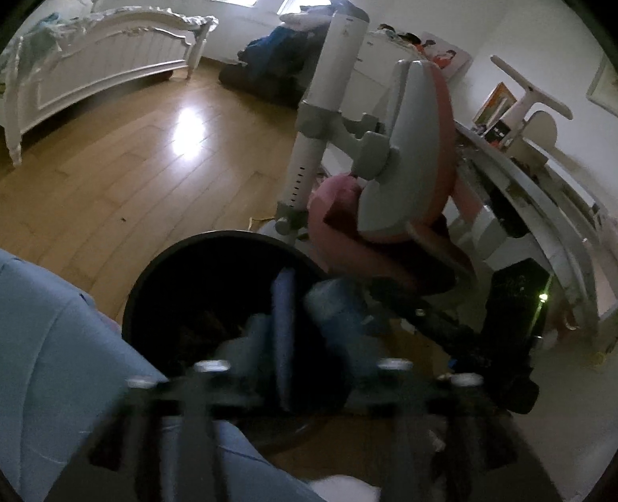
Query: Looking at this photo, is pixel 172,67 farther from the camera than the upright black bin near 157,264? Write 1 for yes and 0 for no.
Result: 1
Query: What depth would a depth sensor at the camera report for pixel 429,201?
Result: 37.3 centimeters.
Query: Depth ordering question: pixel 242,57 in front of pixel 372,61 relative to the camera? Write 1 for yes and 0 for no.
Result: 0
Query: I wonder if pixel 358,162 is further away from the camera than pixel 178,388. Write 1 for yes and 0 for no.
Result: 1
